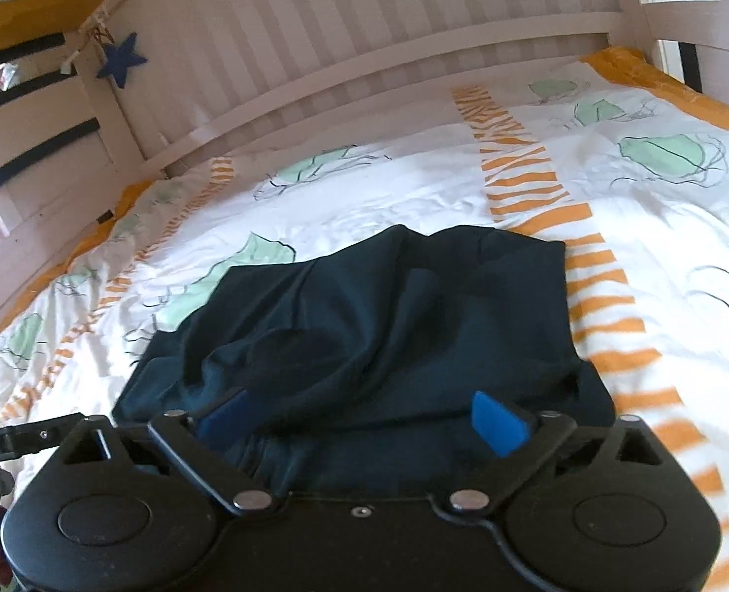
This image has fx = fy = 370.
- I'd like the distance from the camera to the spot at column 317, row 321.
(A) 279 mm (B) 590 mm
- (A) 279 mm
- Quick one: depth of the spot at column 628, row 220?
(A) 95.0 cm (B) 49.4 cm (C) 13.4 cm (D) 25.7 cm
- (D) 25.7 cm
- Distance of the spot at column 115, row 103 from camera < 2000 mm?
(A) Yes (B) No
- (A) Yes
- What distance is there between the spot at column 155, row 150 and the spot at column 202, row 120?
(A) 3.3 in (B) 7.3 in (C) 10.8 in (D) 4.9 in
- (C) 10.8 in
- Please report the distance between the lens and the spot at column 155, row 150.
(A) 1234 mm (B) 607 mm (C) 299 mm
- (A) 1234 mm
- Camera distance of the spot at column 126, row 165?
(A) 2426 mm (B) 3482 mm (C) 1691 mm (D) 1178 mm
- (D) 1178 mm
